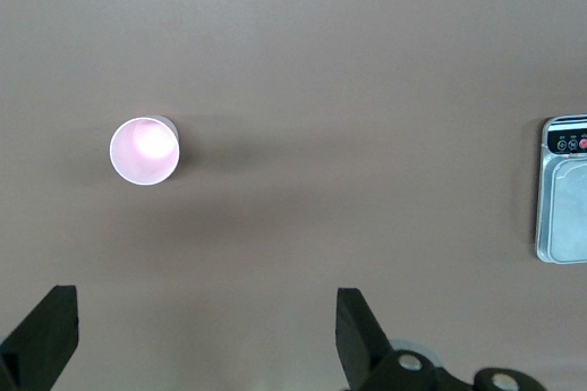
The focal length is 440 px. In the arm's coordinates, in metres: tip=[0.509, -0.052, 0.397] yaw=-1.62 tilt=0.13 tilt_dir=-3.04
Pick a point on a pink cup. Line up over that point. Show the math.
Pink cup: pixel (144, 144)
Going straight down, the gripper lands at: (222, 111)
Error right in the image: about -0.098 m
Error up in the image: about -0.038 m
Image right, in the arm's axes = (cos(yaw), sin(yaw)) = (cos(-1.62), sin(-1.62)) = (-0.049, -0.999)
Image up, in the arm's axes = (-sin(yaw), cos(yaw)) = (0.999, -0.049)
Move = error right * image right + error up * image up = -0.098 * (-0.049, -0.999) + (-0.038) * (0.999, -0.049) = (-0.033, 0.100) m
Target = tip + move = (0.509, -0.052) + (-0.033, 0.100) = (0.476, 0.048) m
Length of the move = sqrt((-0.033)^2 + 0.100^2) = 0.105 m
Already lined up (within 0.02 m)? 0.105 >= 0.02, so no
